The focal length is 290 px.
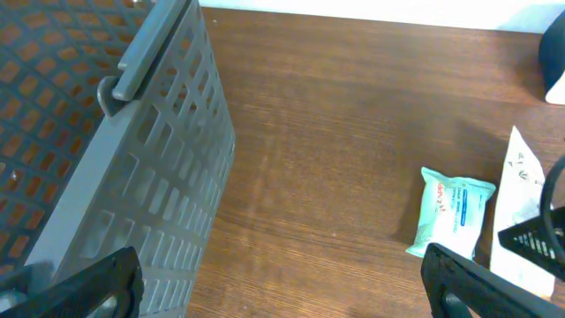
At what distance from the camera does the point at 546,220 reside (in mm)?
244

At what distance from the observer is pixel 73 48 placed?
1.235 ft

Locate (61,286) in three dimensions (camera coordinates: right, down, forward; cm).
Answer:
(-5.2, 3.0, 6.6)

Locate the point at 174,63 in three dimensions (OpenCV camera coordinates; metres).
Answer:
(-0.079, -0.070, 0.206)

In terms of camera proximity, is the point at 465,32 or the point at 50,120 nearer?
the point at 50,120

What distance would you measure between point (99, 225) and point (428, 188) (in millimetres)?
356

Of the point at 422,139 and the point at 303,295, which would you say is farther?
the point at 422,139

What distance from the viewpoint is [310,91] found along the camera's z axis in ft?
1.572

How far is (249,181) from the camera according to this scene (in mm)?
422

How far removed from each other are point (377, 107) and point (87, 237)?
1.347ft

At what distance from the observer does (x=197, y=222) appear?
0.327 m

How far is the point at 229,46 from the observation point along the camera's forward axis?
1.797ft

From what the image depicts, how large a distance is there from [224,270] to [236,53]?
38.2 centimetres

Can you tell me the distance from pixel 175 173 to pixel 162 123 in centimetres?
5.4

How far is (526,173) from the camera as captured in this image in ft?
1.083

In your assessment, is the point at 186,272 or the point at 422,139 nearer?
the point at 186,272

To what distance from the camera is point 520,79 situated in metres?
0.439

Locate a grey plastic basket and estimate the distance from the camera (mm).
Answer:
(132, 177), 182 mm
